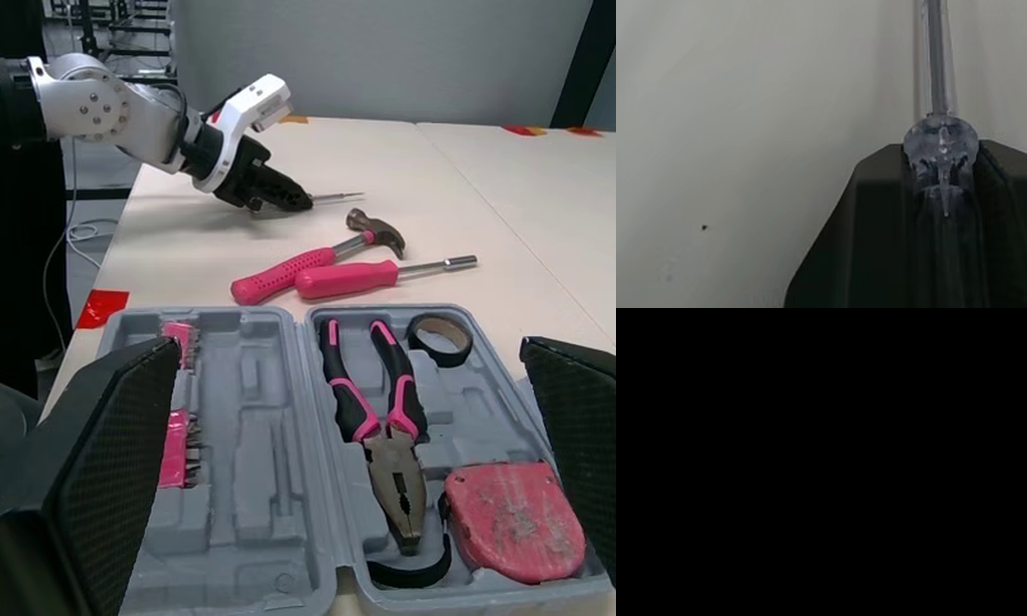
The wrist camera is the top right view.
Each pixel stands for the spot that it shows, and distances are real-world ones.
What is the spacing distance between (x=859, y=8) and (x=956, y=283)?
6.4 cm

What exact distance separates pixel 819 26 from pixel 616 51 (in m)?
0.041

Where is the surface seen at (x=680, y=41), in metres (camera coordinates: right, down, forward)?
(-0.028, -0.023, 0.118)

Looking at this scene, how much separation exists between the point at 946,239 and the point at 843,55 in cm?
4.6

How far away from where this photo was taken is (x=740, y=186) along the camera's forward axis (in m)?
0.102

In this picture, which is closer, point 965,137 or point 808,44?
point 965,137

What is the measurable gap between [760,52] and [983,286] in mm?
63

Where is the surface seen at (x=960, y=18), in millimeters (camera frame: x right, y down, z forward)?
(29, -28, 116)

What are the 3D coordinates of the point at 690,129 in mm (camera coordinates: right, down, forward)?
(-24, -5, 109)

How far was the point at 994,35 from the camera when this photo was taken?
11.3 centimetres

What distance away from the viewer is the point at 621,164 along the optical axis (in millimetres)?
107

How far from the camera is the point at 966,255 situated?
83 mm

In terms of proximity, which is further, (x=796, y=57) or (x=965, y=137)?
(x=796, y=57)

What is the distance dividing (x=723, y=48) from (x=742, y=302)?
51 mm

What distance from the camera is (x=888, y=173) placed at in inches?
3.19

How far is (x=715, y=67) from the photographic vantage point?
0.376 ft

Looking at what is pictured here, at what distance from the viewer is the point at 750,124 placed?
0.108 meters

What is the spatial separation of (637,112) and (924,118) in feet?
0.176

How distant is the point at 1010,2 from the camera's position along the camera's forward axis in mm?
117

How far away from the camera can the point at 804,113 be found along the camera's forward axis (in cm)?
10.8
